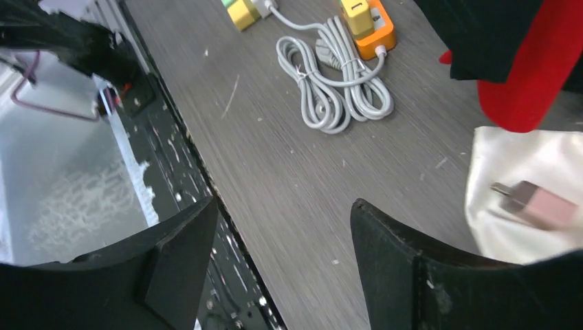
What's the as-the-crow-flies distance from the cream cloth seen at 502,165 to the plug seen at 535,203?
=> about 0.057 m
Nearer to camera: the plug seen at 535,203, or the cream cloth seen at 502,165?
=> the plug
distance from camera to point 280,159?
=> about 0.426 m
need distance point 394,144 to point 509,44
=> about 0.209 m
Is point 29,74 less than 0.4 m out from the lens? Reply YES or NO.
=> NO
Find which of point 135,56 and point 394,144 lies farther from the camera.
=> point 135,56
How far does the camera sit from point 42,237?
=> about 0.587 m
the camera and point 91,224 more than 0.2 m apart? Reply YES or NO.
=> YES
